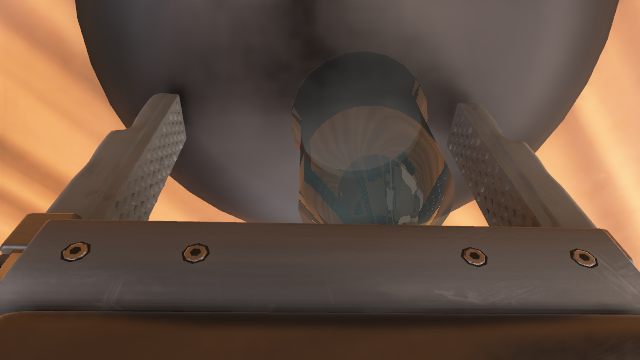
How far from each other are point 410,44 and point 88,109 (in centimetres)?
14.8

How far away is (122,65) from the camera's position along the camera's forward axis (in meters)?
0.160

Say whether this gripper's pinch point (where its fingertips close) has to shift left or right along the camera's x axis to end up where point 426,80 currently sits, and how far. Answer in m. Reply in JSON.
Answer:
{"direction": "right", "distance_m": 0.043}

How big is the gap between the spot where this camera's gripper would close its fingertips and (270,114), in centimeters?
2.2

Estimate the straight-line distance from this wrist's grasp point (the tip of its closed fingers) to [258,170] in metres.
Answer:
0.041

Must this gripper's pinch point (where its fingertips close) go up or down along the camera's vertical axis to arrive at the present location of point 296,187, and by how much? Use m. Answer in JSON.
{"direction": "down", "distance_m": 0.028}

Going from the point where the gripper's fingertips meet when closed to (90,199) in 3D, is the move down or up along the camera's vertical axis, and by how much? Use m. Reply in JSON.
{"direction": "down", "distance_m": 0.029}

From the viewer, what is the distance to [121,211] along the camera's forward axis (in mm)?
106

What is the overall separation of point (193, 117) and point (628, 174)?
0.227 m

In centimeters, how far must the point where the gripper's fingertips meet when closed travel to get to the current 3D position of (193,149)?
6.0

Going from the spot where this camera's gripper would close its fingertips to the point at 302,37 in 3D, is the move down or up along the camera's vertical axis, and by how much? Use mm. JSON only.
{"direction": "up", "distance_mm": 29}

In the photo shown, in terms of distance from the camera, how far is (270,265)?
0.070 metres

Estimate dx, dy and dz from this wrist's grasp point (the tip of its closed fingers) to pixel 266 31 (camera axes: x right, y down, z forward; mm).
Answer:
(-19, -31, -14)

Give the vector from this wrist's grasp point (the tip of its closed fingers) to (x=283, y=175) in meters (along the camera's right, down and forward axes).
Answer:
(-0.017, 0.022, 0.025)

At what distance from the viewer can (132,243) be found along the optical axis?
0.238 ft

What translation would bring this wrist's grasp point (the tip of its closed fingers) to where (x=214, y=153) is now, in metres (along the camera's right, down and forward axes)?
(-0.047, 0.012, 0.017)

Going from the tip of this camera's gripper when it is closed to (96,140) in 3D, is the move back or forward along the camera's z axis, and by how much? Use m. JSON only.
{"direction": "forward", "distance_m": 0.036}

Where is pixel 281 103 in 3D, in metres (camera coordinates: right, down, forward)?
(-0.016, -0.032, 0.165)

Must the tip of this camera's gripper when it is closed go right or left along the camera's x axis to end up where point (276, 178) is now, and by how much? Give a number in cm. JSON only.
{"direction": "left", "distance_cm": 2.0}
